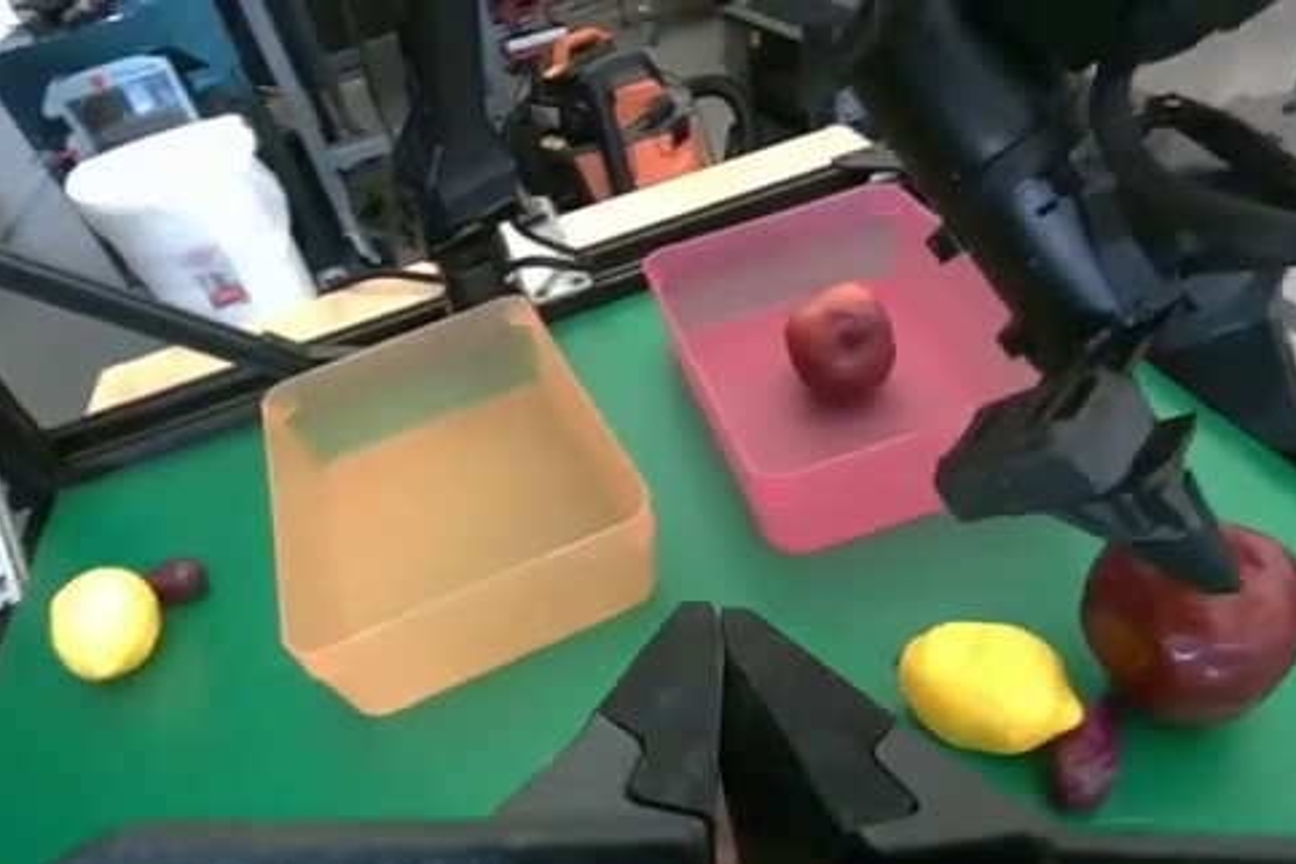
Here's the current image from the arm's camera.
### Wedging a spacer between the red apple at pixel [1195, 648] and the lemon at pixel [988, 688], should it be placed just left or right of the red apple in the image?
Left.

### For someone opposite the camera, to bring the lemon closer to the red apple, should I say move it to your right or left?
Left.

